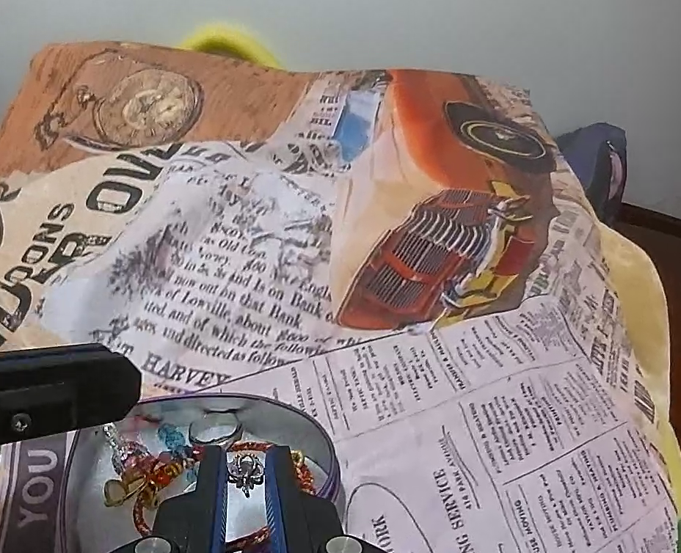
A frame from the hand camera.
Which is more close to camera, the spot at pixel (542, 98) or the spot at pixel (153, 0)?
=> the spot at pixel (153, 0)
Check which of the spot at pixel (174, 427) and the spot at pixel (128, 61) is farther from the camera.
=> the spot at pixel (128, 61)
What is the distance between the camera and the spot at pixel (486, 509)?
=> 15.5 cm
How far away from the viewer does the spot at pixel (166, 492) sit?
=> 13.5 cm
Between the spot at pixel (128, 61) and the spot at pixel (486, 509), what's the distance?
=> 60.3 cm
